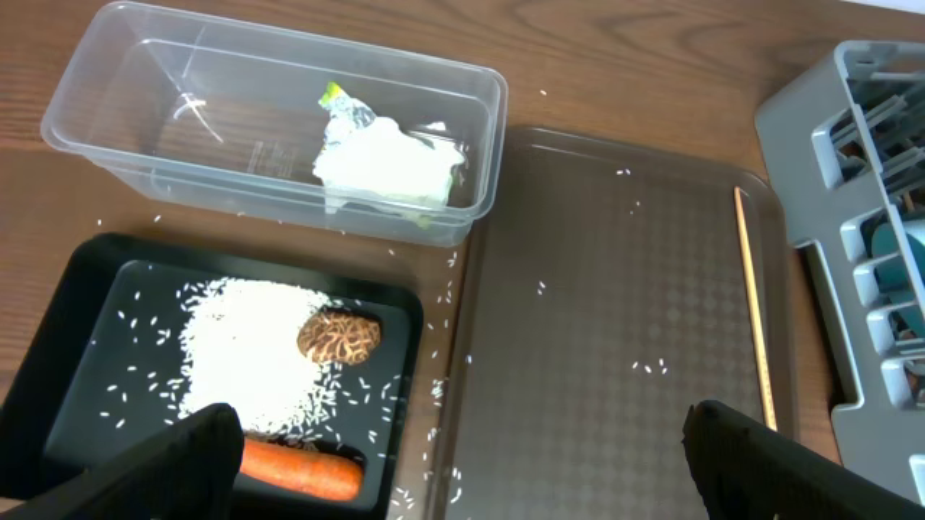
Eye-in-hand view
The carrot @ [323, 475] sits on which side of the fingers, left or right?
Going by the photo, left.
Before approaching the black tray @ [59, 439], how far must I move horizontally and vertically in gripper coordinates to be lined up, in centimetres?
Go 29.8 cm left and 19.6 cm down.
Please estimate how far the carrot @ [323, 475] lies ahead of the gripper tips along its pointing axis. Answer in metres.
0.159 m.
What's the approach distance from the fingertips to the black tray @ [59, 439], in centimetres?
17.7 cm forward.
